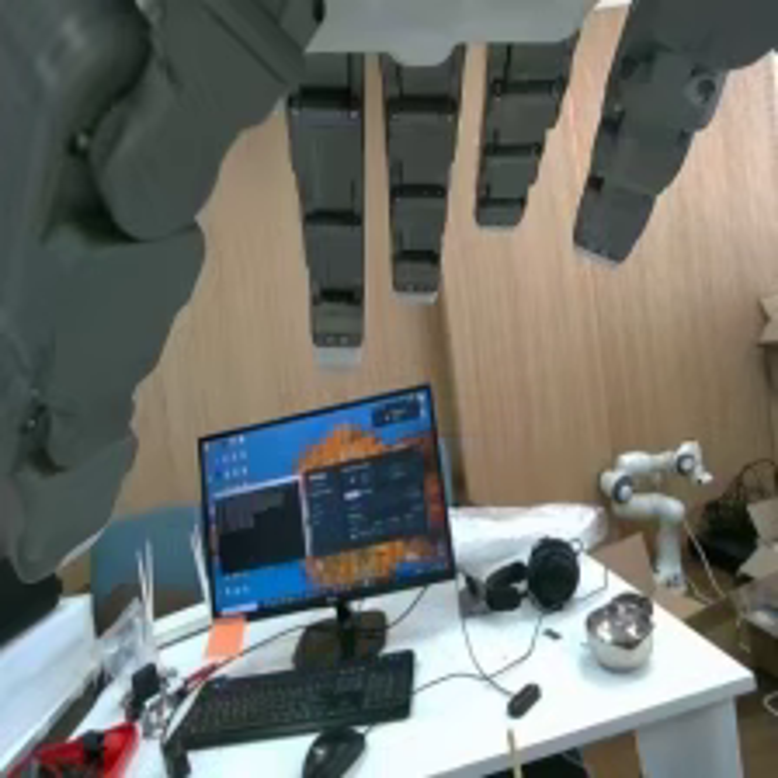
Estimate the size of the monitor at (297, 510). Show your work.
Actual size ≈ 54.2 cm
Endpoints: (205, 528), (444, 483)
Apparent size = √((444 − 205)² + (528 − 483)²) = 243 px
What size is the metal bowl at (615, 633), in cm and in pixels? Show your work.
Actual size ≈ 9.9 cm
Endpoints: (588, 633), (651, 633)
Apparent size = 651 − 588 = 63 px
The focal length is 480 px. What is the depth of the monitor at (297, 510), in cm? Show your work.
Depth = focal length × actual size ÷ apparent size = 480 × 54.2 ÷ 243 = 107.1 cm
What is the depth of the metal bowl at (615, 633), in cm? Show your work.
Depth = focal length × actual size ÷ apparent size = 480 × 9.9 ÷ 63 = 75.4 cm
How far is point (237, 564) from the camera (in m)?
1.057
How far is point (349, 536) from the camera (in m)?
1.043
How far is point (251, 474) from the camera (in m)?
1.073
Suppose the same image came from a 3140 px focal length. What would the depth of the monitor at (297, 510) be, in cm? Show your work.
Depth = focal length × actual size ÷ apparent size = 3140 × 54.2 ÷ 243 = 700.4 cm
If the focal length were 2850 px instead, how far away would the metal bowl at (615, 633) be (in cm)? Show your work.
Depth = focal length × actual size ÷ apparent size = 2850 × 9.9 ÷ 63 = 447.9 cm
